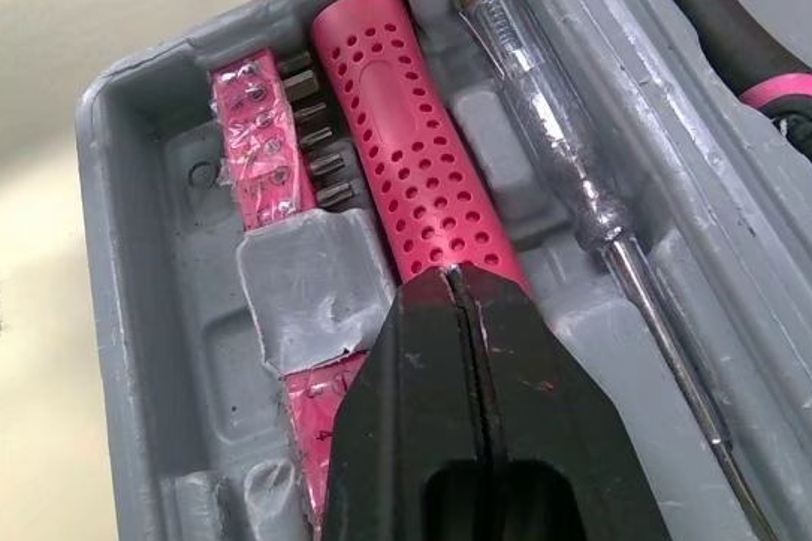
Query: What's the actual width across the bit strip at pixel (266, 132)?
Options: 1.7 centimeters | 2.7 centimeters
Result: 1.7 centimeters
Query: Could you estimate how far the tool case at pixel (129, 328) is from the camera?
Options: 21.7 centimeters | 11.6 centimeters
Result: 11.6 centimeters
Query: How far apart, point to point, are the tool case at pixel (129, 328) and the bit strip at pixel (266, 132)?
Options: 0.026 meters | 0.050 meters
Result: 0.050 meters
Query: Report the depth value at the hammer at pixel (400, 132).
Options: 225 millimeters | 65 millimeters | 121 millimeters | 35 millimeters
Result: 121 millimeters
